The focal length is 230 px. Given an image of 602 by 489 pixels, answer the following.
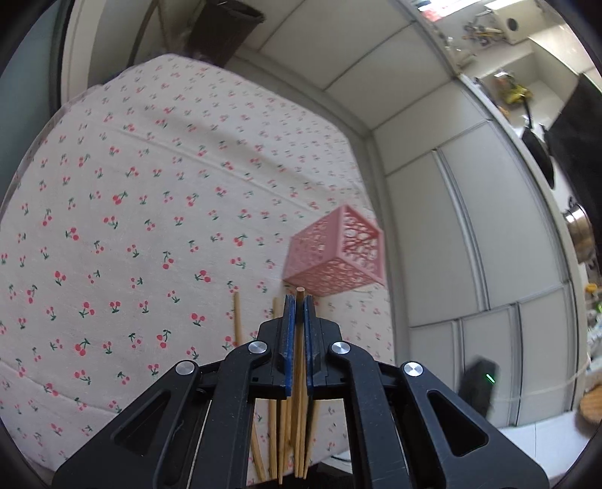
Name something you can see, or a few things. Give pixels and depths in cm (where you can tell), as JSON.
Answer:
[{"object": "dark bin", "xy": [226, 29]}, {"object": "pink perforated basket", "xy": [339, 252], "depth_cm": 22.0}]

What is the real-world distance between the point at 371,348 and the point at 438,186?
2.615 ft

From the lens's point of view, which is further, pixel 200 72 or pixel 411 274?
pixel 411 274

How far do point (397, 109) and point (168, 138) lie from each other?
128.8 cm

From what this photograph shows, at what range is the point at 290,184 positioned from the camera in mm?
357

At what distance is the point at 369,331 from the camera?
14.46 inches

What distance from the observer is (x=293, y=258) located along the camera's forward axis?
0.957 feet

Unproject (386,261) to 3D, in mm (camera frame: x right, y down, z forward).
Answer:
(390, 70, 1001)

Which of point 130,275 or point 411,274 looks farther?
point 411,274

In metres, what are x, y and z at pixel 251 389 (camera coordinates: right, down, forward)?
(-0.015, 0.045, 0.061)

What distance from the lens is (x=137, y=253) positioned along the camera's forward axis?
189 mm

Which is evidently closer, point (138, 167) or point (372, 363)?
point (372, 363)

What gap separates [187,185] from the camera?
24.8 centimetres

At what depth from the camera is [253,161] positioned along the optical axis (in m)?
0.323

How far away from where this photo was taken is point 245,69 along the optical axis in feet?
2.749

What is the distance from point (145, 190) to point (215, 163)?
10.3 centimetres

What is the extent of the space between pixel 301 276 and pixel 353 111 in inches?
48.39

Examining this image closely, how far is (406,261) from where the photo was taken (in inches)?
35.34
